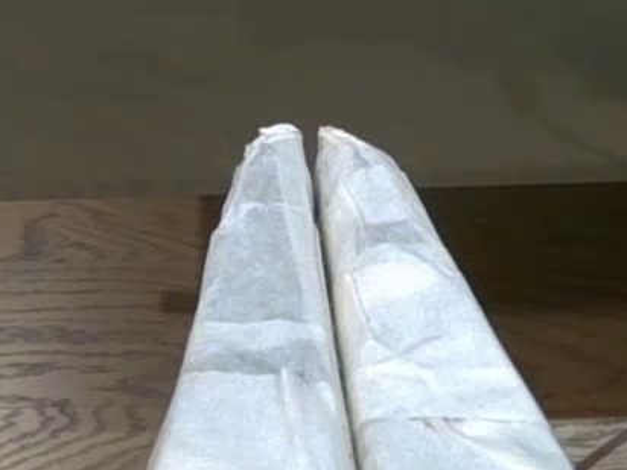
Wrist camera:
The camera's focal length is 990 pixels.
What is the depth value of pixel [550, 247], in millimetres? I'd say 913mm.
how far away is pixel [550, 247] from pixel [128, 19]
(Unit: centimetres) roughly 65.7cm
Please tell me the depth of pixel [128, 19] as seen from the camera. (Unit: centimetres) The camera is 31.9cm from pixel [128, 19].
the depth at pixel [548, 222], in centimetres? 91.9cm from the camera.
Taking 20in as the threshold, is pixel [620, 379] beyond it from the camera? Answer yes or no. Yes
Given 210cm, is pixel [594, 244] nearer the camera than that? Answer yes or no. Yes
